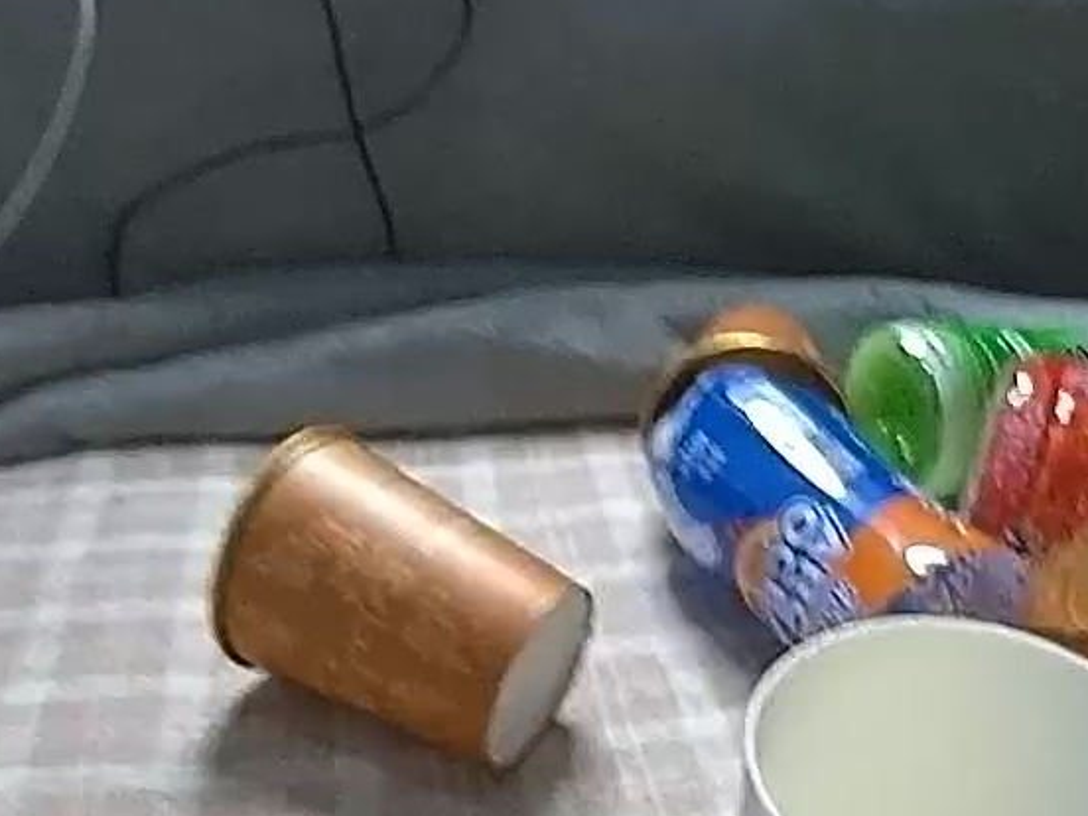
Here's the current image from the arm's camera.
Question: If this camera image were flipped horizontally once, which side of the white cup located at column 897, row 749 would the orange paper cup located at column 361, row 588 be on: left or right?
Answer: Right.

Question: Suppose two copies of the white cup located at column 897, row 749 slid sideways at the same speed in opposite directions. Which way, right or left, is the one that exits the photo last going?
Answer: Left.

Question: If the goal is to get the orange paper cup located at column 361, row 588 nearer the photo's vertical midline, should I tap its right or left side?
Answer: Left.

